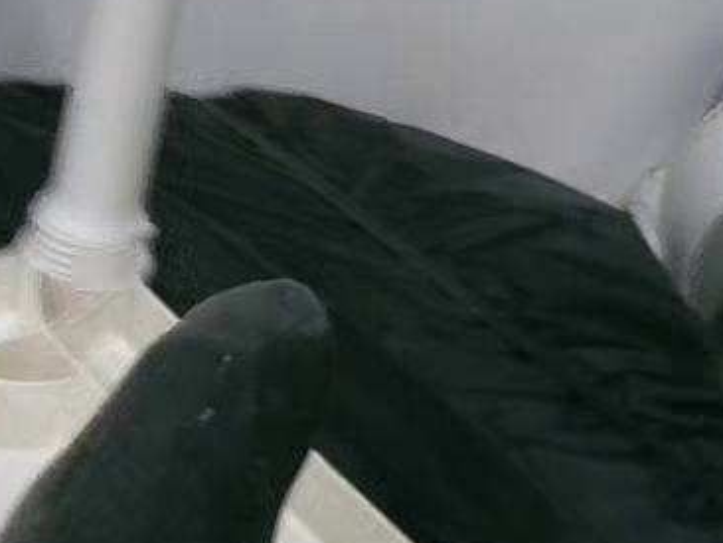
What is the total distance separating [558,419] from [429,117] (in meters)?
0.470

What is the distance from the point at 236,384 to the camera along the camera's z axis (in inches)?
2.88

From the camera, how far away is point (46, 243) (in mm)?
349

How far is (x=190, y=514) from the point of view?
0.204 feet

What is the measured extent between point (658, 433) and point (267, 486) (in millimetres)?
404

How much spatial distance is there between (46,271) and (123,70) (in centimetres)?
9.0

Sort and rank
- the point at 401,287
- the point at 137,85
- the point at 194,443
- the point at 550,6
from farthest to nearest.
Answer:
the point at 550,6
the point at 401,287
the point at 137,85
the point at 194,443

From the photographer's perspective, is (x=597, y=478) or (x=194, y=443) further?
(x=597, y=478)

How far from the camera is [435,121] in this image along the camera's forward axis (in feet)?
2.738

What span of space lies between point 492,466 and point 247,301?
305 millimetres

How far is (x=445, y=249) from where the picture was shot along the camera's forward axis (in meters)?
0.549

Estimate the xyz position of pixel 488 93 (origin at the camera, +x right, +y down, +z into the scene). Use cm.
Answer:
(13.7, -19.1, 86.0)

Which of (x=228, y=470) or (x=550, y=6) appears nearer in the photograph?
(x=228, y=470)

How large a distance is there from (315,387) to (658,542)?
1.076 ft

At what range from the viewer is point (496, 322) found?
1.584 feet

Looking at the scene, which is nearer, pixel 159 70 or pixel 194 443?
pixel 194 443

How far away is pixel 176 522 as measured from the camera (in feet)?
0.201

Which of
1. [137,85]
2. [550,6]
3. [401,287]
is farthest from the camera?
[550,6]

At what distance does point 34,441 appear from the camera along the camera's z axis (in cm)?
31.5

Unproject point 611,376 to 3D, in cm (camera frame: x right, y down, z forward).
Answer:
(14.7, 6.2, 46.6)

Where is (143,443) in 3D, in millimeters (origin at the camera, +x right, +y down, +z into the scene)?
(-17, 13, 65)

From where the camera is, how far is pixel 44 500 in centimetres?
6.3
